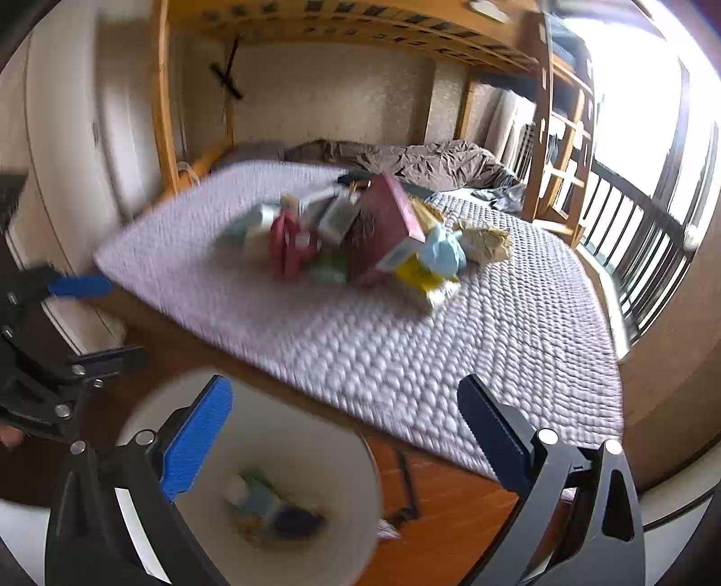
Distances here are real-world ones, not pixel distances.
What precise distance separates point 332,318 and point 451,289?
123 millimetres

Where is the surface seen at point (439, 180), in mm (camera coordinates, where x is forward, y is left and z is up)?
(1681, -626, 835)

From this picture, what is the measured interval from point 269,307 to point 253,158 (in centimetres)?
172.3

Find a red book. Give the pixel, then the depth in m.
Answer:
(390, 221), 0.236 m

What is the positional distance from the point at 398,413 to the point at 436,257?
153mm

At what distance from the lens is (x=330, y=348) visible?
0.22m

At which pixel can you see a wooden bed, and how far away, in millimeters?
[171, 325], 231 millimeters

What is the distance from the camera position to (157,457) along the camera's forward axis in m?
0.06

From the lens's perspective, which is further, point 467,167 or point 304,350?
point 467,167

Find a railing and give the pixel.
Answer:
[640, 244]

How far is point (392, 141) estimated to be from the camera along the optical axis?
2.37 m

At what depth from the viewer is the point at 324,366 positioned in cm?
21.2

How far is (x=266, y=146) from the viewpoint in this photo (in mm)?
1811

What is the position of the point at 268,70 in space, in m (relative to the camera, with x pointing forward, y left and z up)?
(1.697, 0.678, 2.012)

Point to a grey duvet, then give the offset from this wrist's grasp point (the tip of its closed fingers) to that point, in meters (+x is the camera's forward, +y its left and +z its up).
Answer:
(428, 165), offset (1.636, -0.586, 1.033)

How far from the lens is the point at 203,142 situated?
201.8 centimetres

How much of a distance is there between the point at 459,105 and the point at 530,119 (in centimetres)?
78.2

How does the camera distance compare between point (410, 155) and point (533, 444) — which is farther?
point (410, 155)

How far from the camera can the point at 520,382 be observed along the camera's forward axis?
0.664ft

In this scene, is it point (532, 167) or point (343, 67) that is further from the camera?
point (343, 67)

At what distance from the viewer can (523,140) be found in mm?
2055
